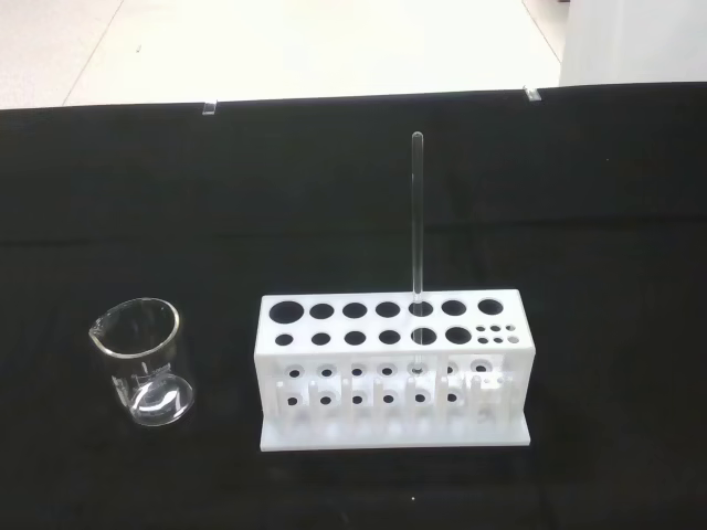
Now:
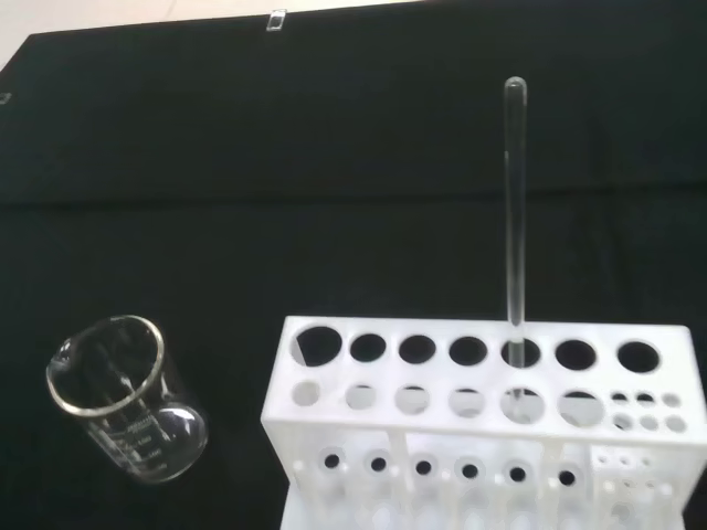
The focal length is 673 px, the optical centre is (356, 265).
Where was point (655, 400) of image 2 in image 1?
[501, 328]
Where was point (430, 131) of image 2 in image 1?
[340, 189]
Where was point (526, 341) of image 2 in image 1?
[423, 302]
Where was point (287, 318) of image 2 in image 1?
[263, 297]
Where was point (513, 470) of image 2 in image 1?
[416, 397]
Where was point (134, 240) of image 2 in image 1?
[112, 266]
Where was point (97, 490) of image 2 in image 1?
[113, 435]
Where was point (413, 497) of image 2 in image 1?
[352, 416]
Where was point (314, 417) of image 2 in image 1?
[290, 351]
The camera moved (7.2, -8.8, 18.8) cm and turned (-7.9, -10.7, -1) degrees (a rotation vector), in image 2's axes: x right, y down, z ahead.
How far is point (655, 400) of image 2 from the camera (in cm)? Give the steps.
In image 1: (501, 328)
Lens distortion: small
Corrected for the turn = (501, 328) rotated by (7.9, 10.7, 1) degrees = (639, 240)
Parallax in y = 240 - 400 = -160 px
Pixels from centre = 240 - 265 = -25 px
Depth = (focal length × move down - pixels from centre × move ahead) / parallax = (673 × (-8.8) - (-25) × 18.8) / (-160) = (-5922.4 - (-470)) / (-160) = -5452.4 / (-160) = 34.1 cm
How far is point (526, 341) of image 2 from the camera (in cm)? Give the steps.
In image 1: (423, 302)
Lens distortion: small
Corrected for the turn = (423, 302) rotated by (7.9, 10.7, 1) degrees = (554, 211)
Parallax in y = 211 - 341 = -130 px
Pixels from centre = 211 - 265 = -54 px
Depth = (focal length × move down - pixels from centre × move ahead) / parallax = (673 × (-8.8) - (-54) × 18.8) / (-130) = (-5922.4 - (-1015.2)) / (-130) = -4907.2 / (-130) = 37.7 cm
